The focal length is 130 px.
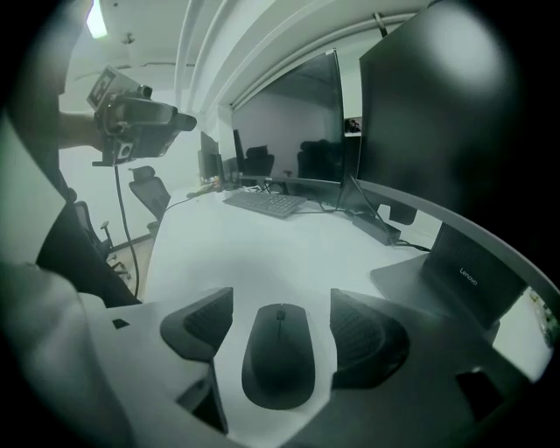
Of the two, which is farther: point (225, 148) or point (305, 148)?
point (225, 148)

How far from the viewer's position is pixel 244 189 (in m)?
0.853

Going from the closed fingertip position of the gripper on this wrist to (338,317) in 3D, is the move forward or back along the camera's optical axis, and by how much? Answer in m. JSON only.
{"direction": "back", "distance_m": 0.040}

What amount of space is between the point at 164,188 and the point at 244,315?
1736 millimetres

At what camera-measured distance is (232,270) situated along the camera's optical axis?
0.725ft

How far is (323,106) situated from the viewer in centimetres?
25.4

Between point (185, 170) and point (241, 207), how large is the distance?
2170mm

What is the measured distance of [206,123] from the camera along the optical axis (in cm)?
179.3

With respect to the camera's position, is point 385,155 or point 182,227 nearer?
point 385,155

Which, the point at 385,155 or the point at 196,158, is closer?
the point at 385,155

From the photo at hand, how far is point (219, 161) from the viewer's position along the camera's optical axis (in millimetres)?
986

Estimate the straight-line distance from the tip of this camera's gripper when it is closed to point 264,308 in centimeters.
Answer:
5.8

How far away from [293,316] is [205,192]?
106.9cm

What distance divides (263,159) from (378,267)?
1.709 ft

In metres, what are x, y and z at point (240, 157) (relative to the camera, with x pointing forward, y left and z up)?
(0.644, 0.216, 0.357)

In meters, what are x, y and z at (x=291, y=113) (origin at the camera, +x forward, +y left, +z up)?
(0.328, -0.033, 0.333)

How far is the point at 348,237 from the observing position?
300 mm

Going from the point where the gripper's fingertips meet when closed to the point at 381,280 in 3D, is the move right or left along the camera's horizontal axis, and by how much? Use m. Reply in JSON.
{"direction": "right", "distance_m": 0.164}

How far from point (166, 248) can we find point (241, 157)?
56.0cm

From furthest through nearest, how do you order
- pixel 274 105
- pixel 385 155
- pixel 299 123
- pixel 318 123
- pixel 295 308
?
pixel 274 105, pixel 299 123, pixel 318 123, pixel 385 155, pixel 295 308

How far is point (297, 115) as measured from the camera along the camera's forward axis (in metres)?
0.317

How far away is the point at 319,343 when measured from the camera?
4.39 inches

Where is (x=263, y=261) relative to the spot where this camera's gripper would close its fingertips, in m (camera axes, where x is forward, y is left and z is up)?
(0.137, 0.025, -0.017)

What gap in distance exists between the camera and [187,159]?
1856mm

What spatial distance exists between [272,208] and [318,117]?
11.59 inches

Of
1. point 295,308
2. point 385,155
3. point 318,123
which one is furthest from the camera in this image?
point 318,123

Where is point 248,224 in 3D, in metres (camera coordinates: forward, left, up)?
(0.393, 0.099, -0.001)
